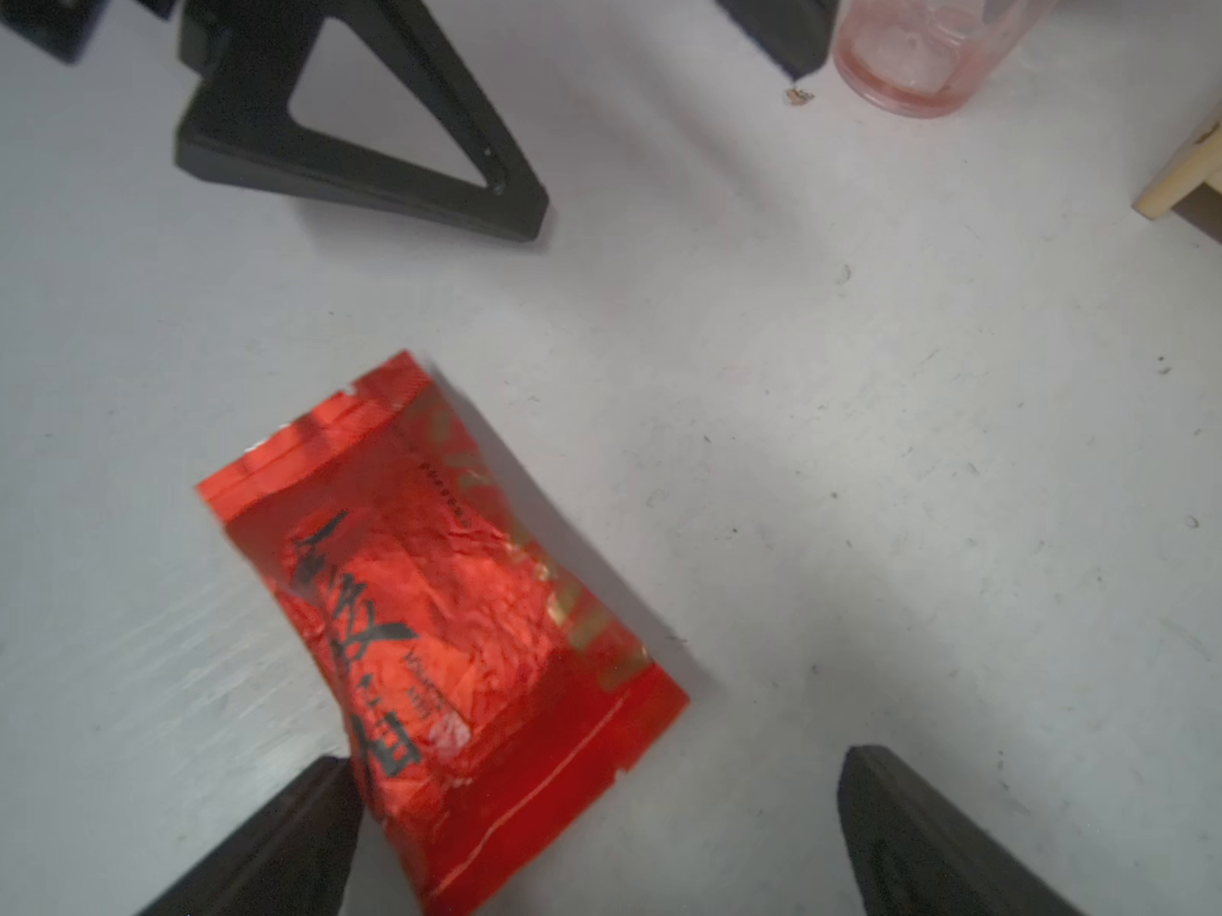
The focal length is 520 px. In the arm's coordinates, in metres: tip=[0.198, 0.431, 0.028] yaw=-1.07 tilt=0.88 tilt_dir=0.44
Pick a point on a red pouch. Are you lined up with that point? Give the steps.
Red pouch: pixel (500, 692)
Where the gripper would land if lowered straight down: (562, 766)
Error right in the image ≈ -0.011 m
Error up in the image ≈ 0.012 m
Image right, in the arm's axes = (cos(yaw), sin(yaw)) = (cos(-1.07), sin(-1.07)) = (0.480, -0.877)
Image up, in the arm's axes = (-sin(yaw), cos(yaw)) = (0.877, 0.480)
Move = error right × image right + error up × image up = -0.011 × (0.480, -0.877) + 0.012 × (0.877, 0.480) = (0.005, 0.015) m
New position = tip + move = (0.198, 0.431) + (0.005, 0.015) = (0.203, 0.446) m
Distance to move = √(0.005² + 0.015²) = 0.016 m
Lined up (within 0.02 m)? 0.016 < 0.02, so yes
